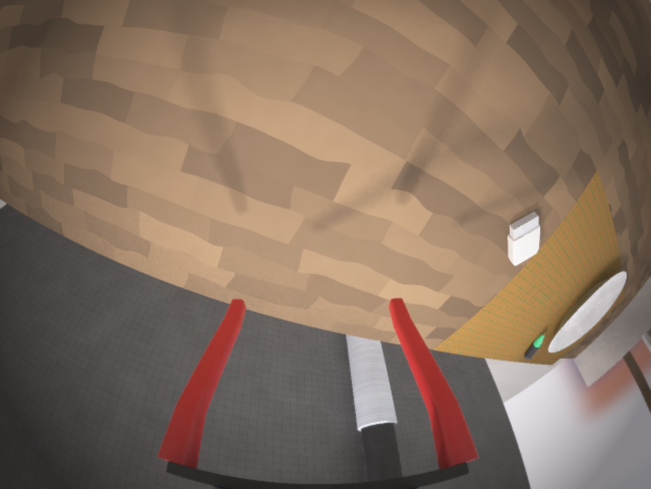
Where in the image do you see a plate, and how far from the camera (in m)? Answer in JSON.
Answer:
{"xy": [588, 312], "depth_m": 0.321}

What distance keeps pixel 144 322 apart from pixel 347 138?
579mm

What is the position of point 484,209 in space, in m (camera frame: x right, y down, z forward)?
(0.127, -0.028, 0.178)

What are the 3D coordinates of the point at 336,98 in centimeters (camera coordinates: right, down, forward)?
(0.6, -8.3, 13.0)

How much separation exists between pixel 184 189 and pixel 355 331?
207 mm

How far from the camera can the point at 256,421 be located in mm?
426

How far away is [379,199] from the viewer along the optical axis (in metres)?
0.170

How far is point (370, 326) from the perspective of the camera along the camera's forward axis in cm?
25.4

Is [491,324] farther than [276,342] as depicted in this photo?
No

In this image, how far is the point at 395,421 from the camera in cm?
45.5

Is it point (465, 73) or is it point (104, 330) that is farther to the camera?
point (104, 330)

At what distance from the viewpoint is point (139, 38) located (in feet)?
0.301

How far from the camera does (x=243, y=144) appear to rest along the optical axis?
0.469ft

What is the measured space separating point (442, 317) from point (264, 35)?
0.294 meters

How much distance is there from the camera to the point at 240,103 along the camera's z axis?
5.04 inches

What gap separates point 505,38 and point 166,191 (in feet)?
0.835

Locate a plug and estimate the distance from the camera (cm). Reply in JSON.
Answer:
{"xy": [524, 238], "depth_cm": 18.3}

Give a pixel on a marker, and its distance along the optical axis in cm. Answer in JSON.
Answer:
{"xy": [534, 346], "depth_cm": 33.0}

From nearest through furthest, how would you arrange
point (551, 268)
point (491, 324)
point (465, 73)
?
point (465, 73), point (551, 268), point (491, 324)

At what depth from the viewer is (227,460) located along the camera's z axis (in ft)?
1.092
